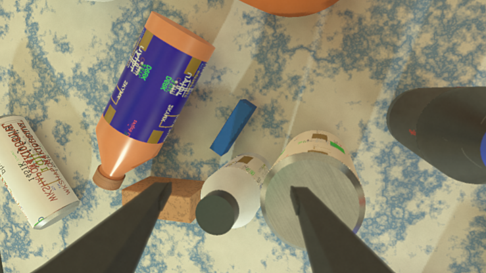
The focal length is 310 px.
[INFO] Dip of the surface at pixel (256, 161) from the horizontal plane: 90°
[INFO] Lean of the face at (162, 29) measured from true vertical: 87°
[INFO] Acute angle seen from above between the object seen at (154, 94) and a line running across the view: 58°
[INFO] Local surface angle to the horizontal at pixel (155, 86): 26°
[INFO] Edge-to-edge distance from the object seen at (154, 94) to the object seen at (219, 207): 7 centimeters
